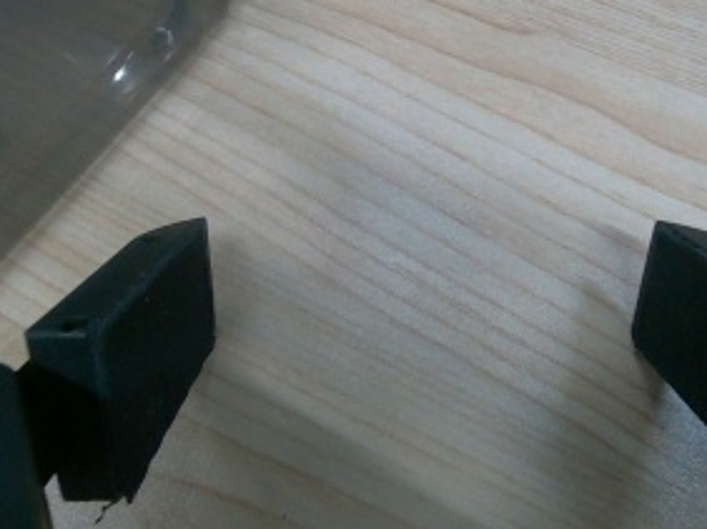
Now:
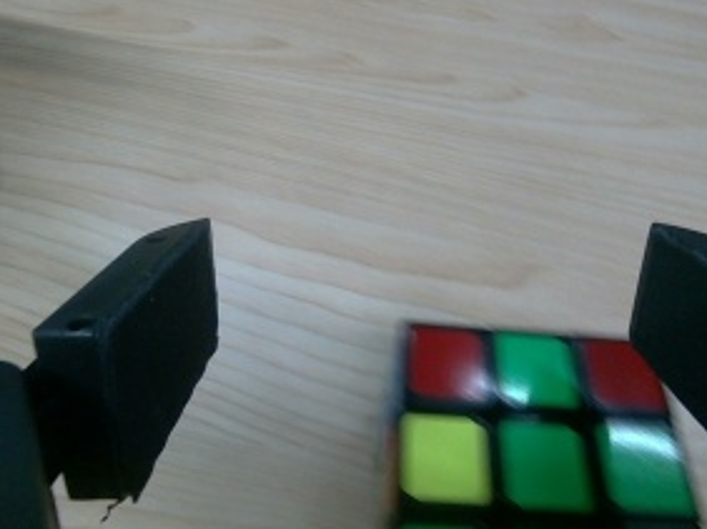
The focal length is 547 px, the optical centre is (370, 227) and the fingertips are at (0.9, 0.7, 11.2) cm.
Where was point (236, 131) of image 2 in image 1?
out of view
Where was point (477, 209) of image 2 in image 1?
out of view
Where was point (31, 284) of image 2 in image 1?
[295, 145]
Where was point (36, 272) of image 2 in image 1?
[301, 128]
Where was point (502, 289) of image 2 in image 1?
out of view
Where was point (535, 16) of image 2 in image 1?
out of view
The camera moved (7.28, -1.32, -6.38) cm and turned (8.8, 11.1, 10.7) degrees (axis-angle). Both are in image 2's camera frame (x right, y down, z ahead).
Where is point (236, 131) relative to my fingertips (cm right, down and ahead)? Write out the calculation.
In image 1: out of view, so can't triangulate
Depth ~ 23.0 cm
Right of the camera = (x - centre x) * depth / focal length = (236 - 370) * 23.0 / 547 = -5.6 cm
Down from the camera = (y - centre y) * depth / focal length = (131 - 227) * 23.0 / 547 = -4.0 cm
From the fingertips = (right, down, depth) - fingertips = (-5.6, -4.0, 23.0) - (0.9, 0.7, 11.2) = (-6.5, -4.7, 11.8) cm
Between the fingers? no
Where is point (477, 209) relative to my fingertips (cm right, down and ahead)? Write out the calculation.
In image 1: out of view, so can't triangulate
Depth ~ 21.0 cm
Right of the camera = (x - centre x) * depth / focal length = (477 - 370) * 21.0 / 547 = 4.1 cm
Down from the camera = (y - centre y) * depth / focal length = (209 - 227) * 21.0 / 547 = -0.7 cm
From the fingertips = (right, down, depth) - fingertips = (4.1, -0.7, 21.0) - (0.9, 0.7, 11.2) = (3.2, -1.4, 9.8) cm
Between the fingers? no
